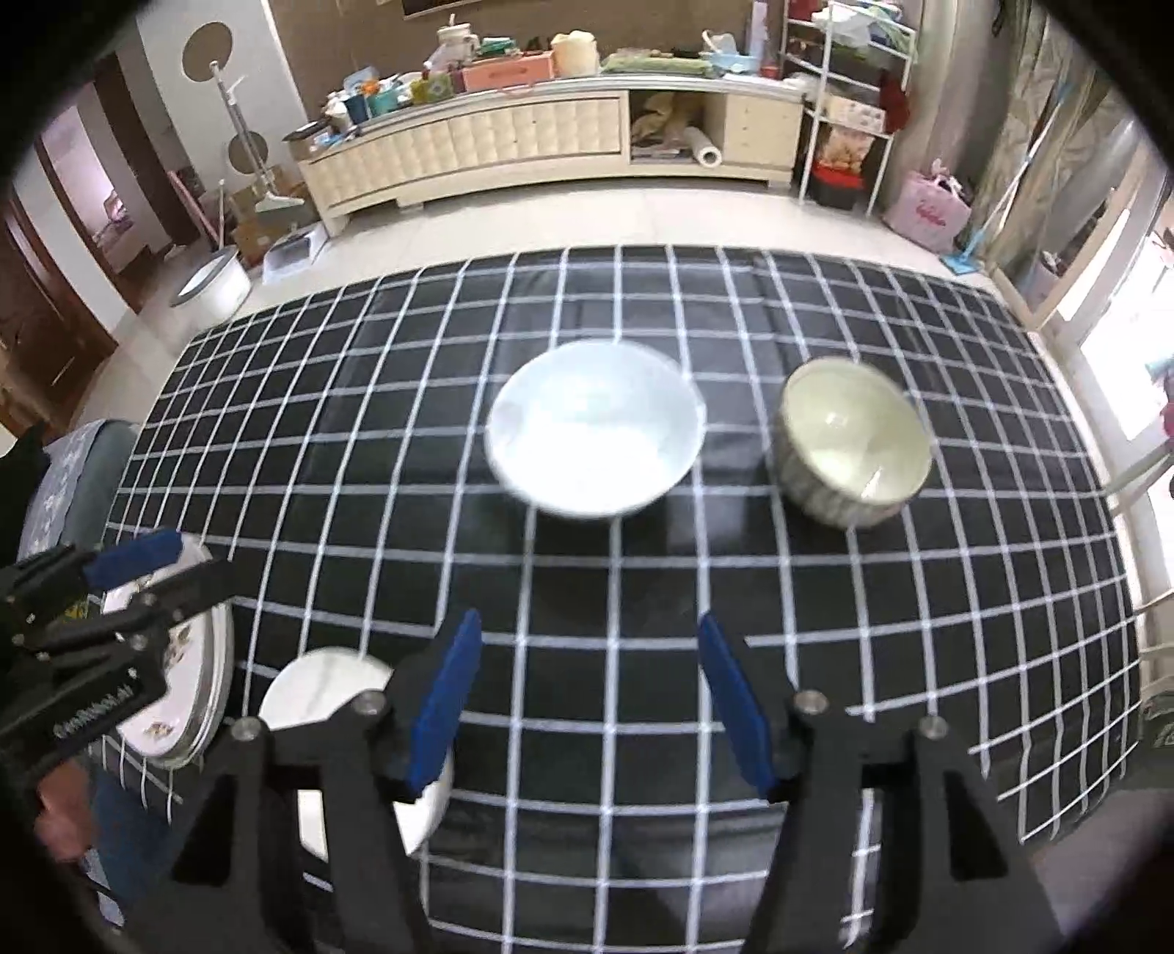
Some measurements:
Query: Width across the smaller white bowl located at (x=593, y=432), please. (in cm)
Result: Roughly 11.8 cm.
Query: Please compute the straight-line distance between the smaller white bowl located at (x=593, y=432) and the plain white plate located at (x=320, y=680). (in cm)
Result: Roughly 22.2 cm.
